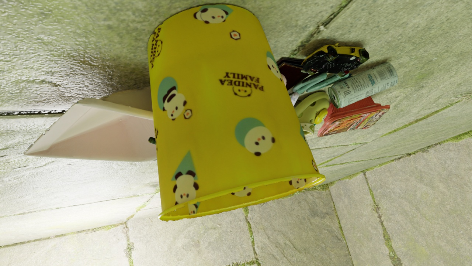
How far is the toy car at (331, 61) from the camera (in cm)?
65.3
